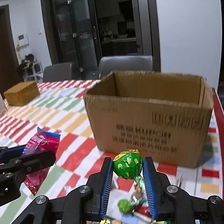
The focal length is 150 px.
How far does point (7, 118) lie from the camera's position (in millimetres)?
654

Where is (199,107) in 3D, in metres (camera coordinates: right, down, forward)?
(0.122, -0.008, 0.181)

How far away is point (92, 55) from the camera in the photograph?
180.3 centimetres

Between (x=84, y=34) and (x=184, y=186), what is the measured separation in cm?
189.6

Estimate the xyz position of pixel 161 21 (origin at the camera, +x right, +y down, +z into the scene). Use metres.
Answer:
(0.422, -0.835, 1.112)

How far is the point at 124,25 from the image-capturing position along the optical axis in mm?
3392

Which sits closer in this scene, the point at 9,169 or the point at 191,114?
the point at 9,169

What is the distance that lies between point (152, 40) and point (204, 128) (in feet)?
4.26

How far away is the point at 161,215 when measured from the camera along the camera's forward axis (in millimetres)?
60

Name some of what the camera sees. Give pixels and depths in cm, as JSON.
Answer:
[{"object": "matt corrugated cardboard box", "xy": [147, 122], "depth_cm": 23.9}, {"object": "shiny green foil lollipop", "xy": [127, 164], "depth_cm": 11.3}]

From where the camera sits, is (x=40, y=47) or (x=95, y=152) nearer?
(x=95, y=152)

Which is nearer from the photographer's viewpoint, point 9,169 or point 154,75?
point 9,169

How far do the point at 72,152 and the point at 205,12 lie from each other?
1.41 m

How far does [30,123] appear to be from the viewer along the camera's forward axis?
0.55m

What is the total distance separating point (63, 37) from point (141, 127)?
6.757 ft

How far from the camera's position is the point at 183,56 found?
1.19m

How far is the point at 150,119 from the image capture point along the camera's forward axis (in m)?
0.23

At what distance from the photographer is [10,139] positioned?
473 millimetres
